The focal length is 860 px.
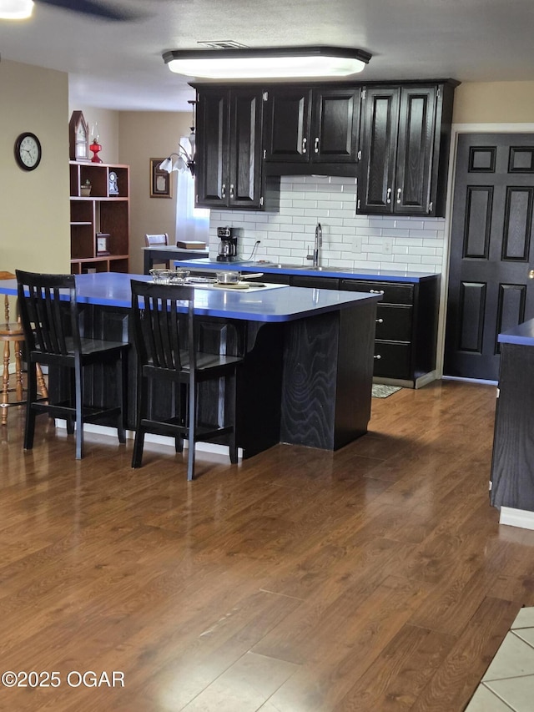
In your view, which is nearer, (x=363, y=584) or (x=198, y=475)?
(x=363, y=584)

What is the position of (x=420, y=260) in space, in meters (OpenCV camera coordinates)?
(1.29, -0.80, 7.14)

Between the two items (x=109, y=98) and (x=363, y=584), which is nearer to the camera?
(x=363, y=584)

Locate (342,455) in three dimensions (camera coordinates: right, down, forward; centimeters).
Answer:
(43, 57, 488)

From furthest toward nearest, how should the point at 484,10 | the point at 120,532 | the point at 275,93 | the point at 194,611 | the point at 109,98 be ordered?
the point at 109,98, the point at 275,93, the point at 484,10, the point at 120,532, the point at 194,611

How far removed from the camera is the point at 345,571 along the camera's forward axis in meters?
3.28

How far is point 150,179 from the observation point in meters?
11.0

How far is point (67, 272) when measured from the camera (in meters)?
7.30

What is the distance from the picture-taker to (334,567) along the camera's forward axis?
3.32 meters

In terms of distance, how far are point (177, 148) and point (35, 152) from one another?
4.09 m

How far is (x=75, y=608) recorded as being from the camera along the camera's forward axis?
114 inches

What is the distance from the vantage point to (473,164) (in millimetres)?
6938

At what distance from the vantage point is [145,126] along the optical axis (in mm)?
10945

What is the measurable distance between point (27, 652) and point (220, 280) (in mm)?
3151

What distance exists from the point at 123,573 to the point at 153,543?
301 mm

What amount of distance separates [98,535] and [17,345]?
2.29 metres

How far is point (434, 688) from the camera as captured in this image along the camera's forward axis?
248 cm

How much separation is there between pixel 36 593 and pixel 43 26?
11.8 feet

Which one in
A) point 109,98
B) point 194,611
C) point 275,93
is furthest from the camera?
point 109,98

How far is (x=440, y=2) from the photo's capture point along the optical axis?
4.19 meters

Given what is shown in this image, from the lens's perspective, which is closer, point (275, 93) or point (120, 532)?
point (120, 532)

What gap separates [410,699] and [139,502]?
1.86 meters

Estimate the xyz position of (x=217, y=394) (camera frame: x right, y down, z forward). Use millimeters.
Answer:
(-273, 211, 4711)
